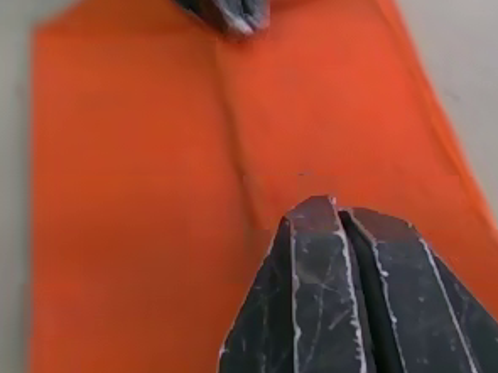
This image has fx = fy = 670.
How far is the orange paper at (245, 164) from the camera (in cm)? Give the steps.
Real span ~ 7.7 cm
Opposite edges: (34, 266), (426, 79)
Span in the image = sqrt((426 - 34)**2 + (266 - 79)**2) = 434 px
Distance = focal length * real span / span in the image = 670 * 7.7 / 434 = 11.9 cm
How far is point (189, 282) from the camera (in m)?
0.10
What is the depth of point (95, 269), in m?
0.10
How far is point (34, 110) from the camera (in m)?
0.13
